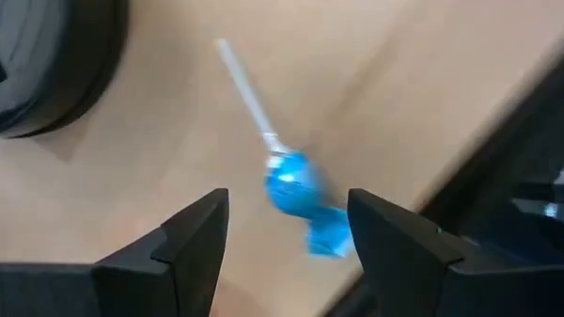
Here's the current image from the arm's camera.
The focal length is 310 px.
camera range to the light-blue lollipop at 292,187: 118 mm
